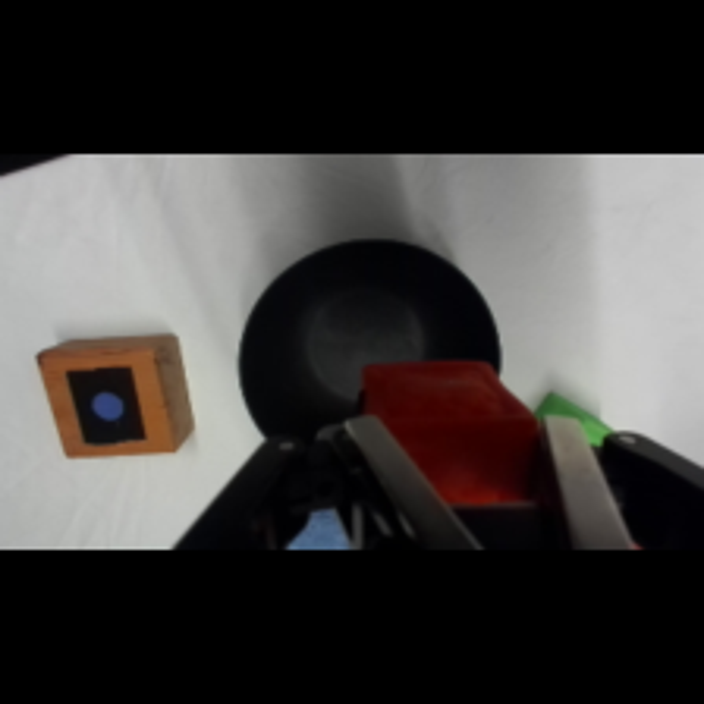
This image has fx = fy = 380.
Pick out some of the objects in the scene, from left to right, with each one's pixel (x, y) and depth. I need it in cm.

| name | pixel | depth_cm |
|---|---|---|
| wooden block | [108, 397] | 28.2 |
| blue object | [108, 407] | 28.4 |
| black bowl | [337, 312] | 30.0 |
| green block | [595, 432] | 27.9 |

